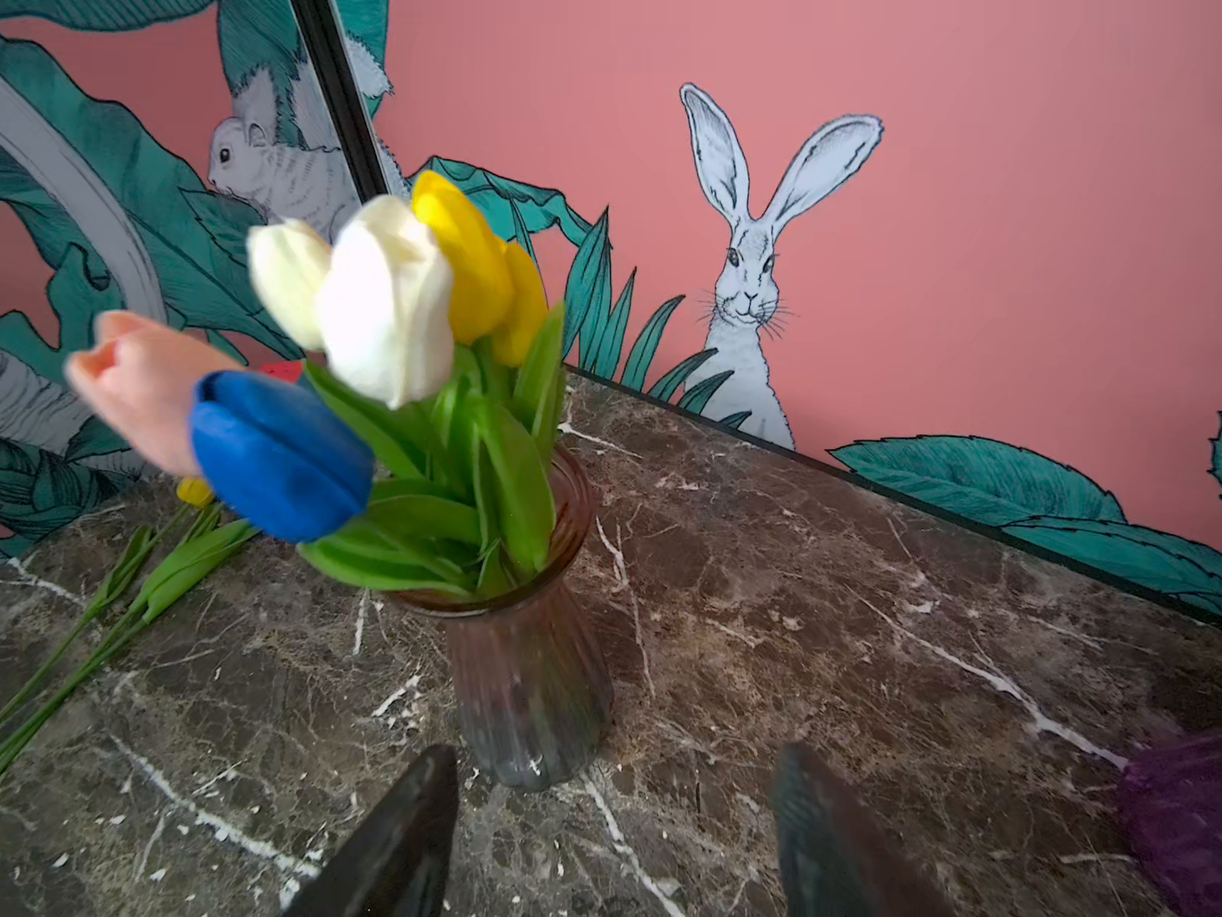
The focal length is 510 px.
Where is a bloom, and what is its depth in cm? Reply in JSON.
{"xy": [136, 377], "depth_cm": 12.4}
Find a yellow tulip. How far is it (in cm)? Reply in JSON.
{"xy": [482, 294], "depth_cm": 15.9}
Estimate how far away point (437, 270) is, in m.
0.126
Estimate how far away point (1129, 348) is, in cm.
36.8
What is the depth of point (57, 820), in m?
0.345
